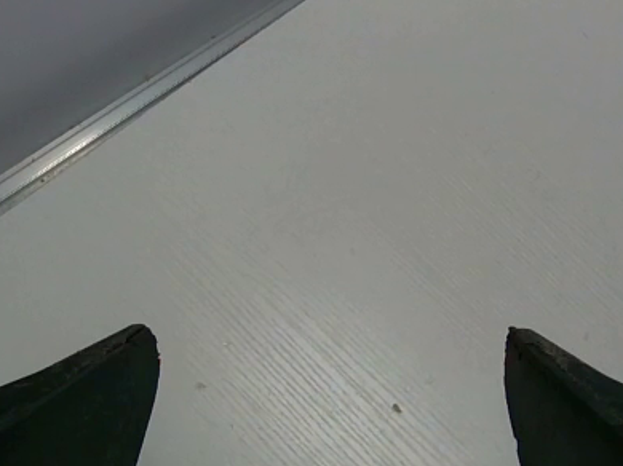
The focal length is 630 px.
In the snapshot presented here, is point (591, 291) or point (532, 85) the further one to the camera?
point (532, 85)

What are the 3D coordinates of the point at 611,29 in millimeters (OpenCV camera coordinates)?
(264, -179, 545)

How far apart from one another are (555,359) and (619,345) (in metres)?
0.368

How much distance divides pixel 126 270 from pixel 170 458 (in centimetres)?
11.4

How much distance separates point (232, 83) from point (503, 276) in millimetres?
233

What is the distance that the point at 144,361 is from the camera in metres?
0.142

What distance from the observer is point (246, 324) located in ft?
1.266

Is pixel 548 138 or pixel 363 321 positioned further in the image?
pixel 548 138

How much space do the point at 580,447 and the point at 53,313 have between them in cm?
33.3

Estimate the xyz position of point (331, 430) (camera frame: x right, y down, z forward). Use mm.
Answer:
(12, 119, 371)

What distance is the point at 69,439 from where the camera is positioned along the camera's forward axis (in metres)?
0.105

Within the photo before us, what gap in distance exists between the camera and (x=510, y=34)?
519mm

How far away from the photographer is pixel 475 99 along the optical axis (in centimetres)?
48.6

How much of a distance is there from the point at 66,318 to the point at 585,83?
43.4 centimetres

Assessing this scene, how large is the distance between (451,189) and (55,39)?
0.900 feet

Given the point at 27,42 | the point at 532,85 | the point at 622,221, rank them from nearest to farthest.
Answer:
1. the point at 27,42
2. the point at 622,221
3. the point at 532,85

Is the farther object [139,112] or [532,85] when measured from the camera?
[532,85]

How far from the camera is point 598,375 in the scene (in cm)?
10.4

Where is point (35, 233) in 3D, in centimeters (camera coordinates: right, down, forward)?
(-16.3, 0.1, 38.3)

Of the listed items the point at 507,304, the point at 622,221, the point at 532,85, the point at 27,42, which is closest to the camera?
the point at 27,42

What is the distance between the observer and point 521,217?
17.89 inches

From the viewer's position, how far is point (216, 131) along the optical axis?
0.432m

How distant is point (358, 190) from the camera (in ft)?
1.431
